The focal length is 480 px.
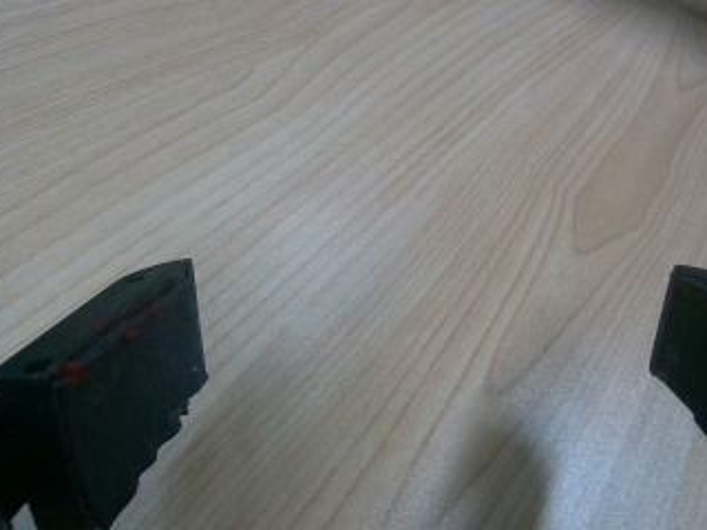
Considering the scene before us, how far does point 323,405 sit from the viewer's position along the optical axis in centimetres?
11.0

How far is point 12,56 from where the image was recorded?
0.167 meters

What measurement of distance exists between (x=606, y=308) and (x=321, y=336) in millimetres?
83

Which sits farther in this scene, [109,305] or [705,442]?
[705,442]

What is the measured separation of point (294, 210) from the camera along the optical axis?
0.467 feet

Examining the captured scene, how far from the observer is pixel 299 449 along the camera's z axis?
10.4 centimetres

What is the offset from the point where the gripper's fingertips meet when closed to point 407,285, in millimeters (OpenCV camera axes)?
(-2, -2, 19)

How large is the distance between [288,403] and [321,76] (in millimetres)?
126

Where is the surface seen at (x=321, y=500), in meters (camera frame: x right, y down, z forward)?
(-0.006, 0.048, 0.098)

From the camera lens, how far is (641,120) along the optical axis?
0.193 metres

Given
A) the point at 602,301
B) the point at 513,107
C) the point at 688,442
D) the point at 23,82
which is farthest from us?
the point at 513,107

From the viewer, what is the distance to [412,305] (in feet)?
0.420

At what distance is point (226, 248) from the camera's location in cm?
13.2

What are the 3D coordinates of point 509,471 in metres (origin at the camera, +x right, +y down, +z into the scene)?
(0.035, 0.046, 0.105)

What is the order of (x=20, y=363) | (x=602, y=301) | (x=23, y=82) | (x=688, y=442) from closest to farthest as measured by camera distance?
(x=20, y=363)
(x=688, y=442)
(x=602, y=301)
(x=23, y=82)

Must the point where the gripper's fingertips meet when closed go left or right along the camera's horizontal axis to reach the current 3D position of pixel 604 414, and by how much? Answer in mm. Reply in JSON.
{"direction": "right", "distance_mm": 46}

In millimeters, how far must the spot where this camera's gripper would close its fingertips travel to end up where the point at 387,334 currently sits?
16

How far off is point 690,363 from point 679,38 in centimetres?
24.0

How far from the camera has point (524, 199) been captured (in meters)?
0.157

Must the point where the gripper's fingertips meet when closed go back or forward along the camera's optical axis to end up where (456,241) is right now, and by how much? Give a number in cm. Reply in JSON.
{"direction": "forward", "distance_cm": 3.0}

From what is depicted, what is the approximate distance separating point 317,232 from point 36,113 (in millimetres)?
96

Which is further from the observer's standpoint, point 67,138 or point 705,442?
point 67,138

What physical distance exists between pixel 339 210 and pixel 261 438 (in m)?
0.069

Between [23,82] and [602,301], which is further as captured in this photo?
[23,82]

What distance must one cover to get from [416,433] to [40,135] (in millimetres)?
138

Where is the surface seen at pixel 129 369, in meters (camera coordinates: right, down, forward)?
(-0.030, 0.014, 0.065)

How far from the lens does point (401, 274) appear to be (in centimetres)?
13.3
